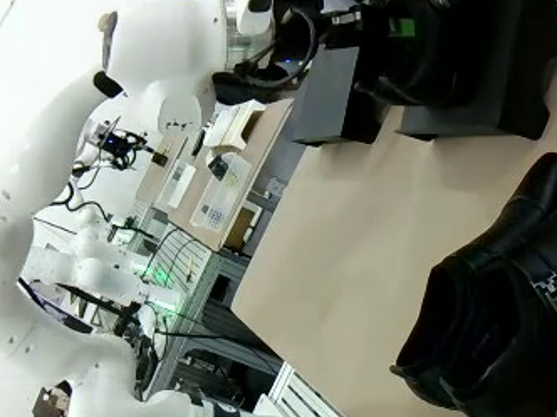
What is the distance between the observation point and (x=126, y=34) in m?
0.602

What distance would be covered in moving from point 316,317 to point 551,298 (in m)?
0.497

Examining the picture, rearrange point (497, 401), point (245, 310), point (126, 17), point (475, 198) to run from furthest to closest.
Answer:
point (245, 310)
point (475, 198)
point (126, 17)
point (497, 401)

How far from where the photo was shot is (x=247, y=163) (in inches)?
71.98

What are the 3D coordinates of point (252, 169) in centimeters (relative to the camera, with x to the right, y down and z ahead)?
(-7.7, -11.2, 176.4)

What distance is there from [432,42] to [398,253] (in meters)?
0.279

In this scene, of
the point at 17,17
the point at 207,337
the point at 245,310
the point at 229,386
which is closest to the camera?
the point at 245,310

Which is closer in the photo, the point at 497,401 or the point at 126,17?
the point at 497,401

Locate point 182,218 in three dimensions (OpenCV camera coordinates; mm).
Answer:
(-346, 33, 2158)

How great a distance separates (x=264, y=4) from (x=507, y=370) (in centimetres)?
42.6

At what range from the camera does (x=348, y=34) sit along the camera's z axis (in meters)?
0.678

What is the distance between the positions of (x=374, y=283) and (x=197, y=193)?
4.655 feet

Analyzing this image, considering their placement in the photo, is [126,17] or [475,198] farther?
[475,198]

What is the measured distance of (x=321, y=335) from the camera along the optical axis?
85.0 cm

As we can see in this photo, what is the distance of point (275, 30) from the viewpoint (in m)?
0.650

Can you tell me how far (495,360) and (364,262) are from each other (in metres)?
0.421

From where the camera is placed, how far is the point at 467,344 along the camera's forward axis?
0.467m

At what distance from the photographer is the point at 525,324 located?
0.423 meters

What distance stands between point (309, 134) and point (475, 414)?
0.733 m

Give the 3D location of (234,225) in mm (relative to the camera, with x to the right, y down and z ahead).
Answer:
(-128, 47, 1735)

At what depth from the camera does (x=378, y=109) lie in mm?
1032

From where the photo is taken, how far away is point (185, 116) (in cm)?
65.4

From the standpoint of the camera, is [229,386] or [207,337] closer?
[207,337]
